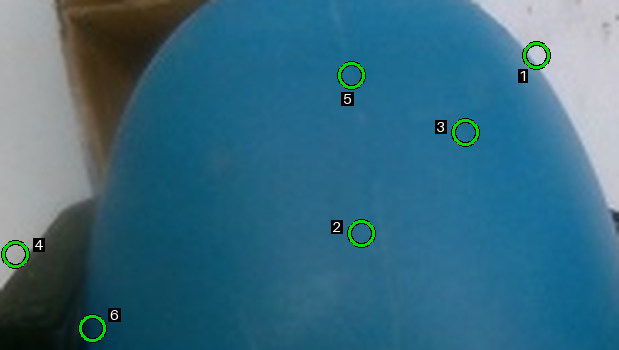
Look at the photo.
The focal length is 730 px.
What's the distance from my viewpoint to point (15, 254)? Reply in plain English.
That's 435 millimetres.
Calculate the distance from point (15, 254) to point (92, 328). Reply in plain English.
They're about 392 millimetres apart.
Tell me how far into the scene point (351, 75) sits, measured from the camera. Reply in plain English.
Its depth is about 81 millimetres.
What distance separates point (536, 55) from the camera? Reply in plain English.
Around 427 millimetres.
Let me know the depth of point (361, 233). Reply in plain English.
The camera is 71 millimetres from point (361, 233).
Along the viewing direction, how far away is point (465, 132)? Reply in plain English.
Close to 79 millimetres.
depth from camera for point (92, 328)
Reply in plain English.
78 millimetres from the camera.
